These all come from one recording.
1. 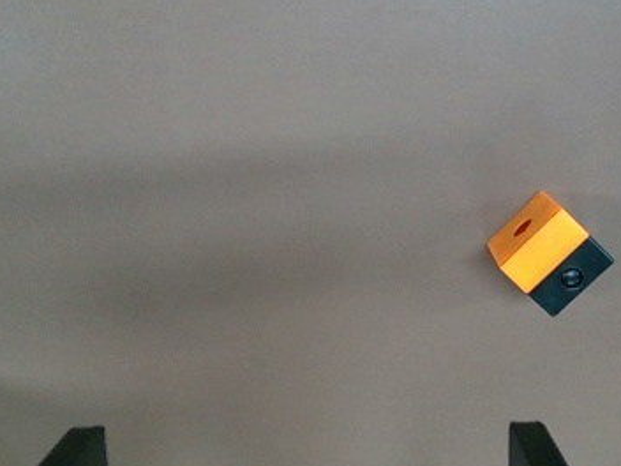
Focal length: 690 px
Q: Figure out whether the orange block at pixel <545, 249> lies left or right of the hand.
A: right
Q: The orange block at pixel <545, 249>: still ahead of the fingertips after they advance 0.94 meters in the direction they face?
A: no
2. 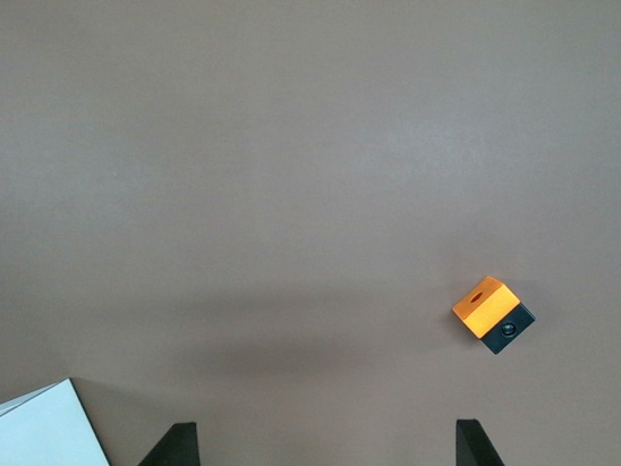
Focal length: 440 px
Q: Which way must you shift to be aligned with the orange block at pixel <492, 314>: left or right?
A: right
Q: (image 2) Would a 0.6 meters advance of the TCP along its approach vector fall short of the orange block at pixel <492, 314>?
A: no
